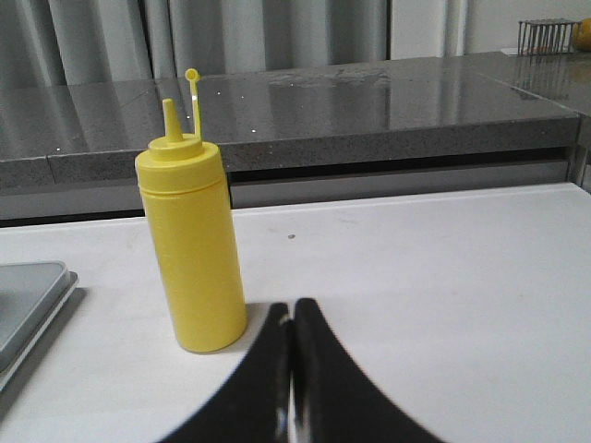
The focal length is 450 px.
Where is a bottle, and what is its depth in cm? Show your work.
Pixel: (192, 248)
Opposite edges: (149, 223), (229, 203)
Apparent size = sqrt((229 - 149)^2 + (223 - 203)^2) = 82 px
Physical size: about 5.9 cm
Distance from the camera = focal length * physical size / apparent size = 450 * 5.9 / 82 = 32.4 cm
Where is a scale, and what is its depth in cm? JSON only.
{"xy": [29, 295], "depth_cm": 40.8}
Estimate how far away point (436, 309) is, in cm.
39.9
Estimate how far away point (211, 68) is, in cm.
116.2
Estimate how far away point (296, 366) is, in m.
0.089
